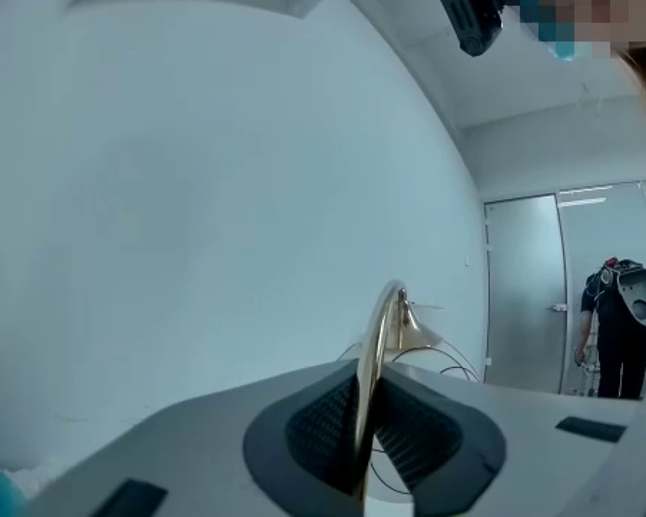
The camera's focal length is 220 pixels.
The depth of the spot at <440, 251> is 43.2 inches.
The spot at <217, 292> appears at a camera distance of 15.5 inches.
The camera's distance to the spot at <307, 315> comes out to 20.4 inches.
